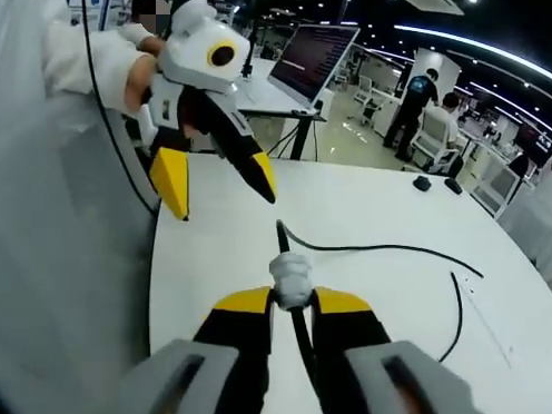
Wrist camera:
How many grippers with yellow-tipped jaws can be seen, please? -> Two grippers.
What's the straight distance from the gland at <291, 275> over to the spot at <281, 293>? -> 11 millimetres
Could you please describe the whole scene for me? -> A gripper with yellow-tipped jaws is holding a pale, knobbly fitting with a black cable over a white table. Another gripper with black and yellow jaws is at the upper left, near a monitor. Behind the table is a bright office or workshop with desks, chairs and people.
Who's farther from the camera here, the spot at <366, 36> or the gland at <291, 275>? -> the spot at <366, 36>
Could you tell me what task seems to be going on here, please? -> Two grippers seem to be handling a black cable with a pale fitting on it.
